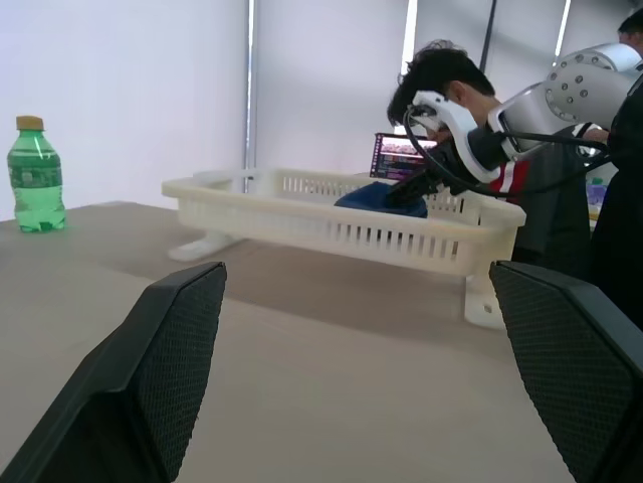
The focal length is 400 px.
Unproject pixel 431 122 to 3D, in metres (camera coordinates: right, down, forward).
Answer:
(0.117, -0.131, 0.425)

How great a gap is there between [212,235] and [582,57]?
46.7 centimetres

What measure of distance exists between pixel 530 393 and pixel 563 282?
1.05 inches

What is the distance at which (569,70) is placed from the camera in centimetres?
33.6

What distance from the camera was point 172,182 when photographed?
0.427 metres

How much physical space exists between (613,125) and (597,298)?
0.337 metres

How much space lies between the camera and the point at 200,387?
84 millimetres

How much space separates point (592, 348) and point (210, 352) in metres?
0.077

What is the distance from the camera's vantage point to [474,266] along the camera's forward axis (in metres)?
0.350

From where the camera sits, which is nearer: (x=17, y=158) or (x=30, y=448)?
(x=30, y=448)

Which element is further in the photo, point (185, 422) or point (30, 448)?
point (185, 422)

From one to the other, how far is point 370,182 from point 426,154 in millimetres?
179

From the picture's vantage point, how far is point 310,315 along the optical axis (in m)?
0.380

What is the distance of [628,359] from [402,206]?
0.407 m

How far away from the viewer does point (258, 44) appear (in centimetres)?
120.3

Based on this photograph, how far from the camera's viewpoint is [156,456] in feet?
0.207

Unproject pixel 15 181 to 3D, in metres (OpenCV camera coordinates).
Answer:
(-0.432, -0.087, 0.545)

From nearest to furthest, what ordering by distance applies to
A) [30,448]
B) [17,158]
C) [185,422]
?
[30,448], [185,422], [17,158]

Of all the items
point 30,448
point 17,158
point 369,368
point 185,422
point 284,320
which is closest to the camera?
point 30,448

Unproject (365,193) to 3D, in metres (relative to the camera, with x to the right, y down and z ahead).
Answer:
(0.050, -0.059, 0.471)

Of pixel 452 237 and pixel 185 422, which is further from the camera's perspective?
pixel 452 237

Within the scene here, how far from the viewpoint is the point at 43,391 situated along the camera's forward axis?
0.836ft

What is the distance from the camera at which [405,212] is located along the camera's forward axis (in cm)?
45.6
